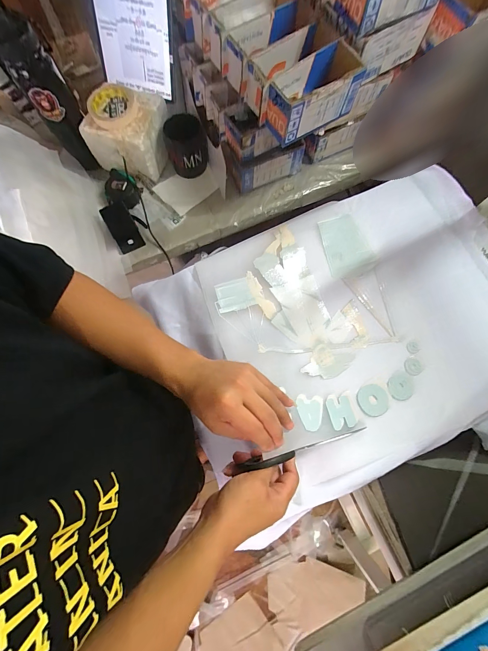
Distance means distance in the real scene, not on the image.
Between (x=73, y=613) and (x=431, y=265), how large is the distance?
0.597 metres

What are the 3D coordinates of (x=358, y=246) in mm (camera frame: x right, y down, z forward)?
(196, -135, 488)

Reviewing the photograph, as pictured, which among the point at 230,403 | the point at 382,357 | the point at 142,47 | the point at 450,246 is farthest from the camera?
the point at 142,47

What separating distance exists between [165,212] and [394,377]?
22.77 inches

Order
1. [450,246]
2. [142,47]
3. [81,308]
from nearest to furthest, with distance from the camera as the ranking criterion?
1. [81,308]
2. [450,246]
3. [142,47]

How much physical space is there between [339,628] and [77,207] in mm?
825

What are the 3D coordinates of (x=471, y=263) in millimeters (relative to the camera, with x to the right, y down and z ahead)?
(391, -107, 491)

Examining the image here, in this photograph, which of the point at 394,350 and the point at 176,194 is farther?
the point at 176,194

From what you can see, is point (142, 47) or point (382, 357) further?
point (142, 47)

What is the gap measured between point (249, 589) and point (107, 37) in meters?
1.675

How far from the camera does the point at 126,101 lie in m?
0.599

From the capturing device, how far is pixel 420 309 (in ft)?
1.520

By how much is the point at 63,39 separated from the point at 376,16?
810 millimetres

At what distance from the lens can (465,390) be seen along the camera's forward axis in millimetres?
422

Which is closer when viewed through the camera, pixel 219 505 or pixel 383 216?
pixel 219 505

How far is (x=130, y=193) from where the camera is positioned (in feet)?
2.089

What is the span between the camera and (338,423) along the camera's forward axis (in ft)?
1.324

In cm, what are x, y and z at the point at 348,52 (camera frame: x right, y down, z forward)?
(17.0, -44.2, 46.4)

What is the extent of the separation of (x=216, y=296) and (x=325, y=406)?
23.0cm

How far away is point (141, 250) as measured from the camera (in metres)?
0.619

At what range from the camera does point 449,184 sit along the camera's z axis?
0.533m

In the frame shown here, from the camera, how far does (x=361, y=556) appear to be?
92.3 centimetres

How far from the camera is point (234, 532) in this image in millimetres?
295
